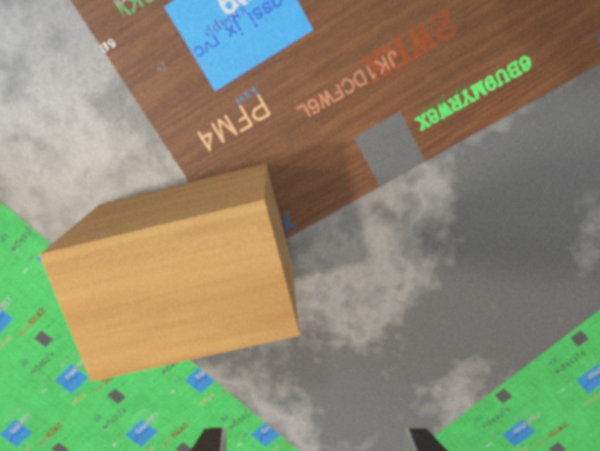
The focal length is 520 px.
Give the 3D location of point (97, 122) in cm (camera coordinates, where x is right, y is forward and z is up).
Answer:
(-9.7, 24.7, 4.9)

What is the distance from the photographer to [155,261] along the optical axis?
0.635 feet

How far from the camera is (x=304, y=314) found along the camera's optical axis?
0.928 feet

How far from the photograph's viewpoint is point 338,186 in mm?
262

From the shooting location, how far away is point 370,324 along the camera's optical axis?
11.28 inches

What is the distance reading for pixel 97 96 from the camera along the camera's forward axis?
24.3 centimetres

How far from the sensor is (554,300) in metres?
0.288

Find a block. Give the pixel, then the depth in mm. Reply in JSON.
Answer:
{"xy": [176, 275], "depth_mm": 196}

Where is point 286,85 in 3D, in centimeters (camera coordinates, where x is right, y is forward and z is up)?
(-0.7, 24.6, 6.5)

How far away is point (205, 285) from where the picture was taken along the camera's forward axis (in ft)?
0.648

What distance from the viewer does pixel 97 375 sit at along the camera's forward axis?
207 mm
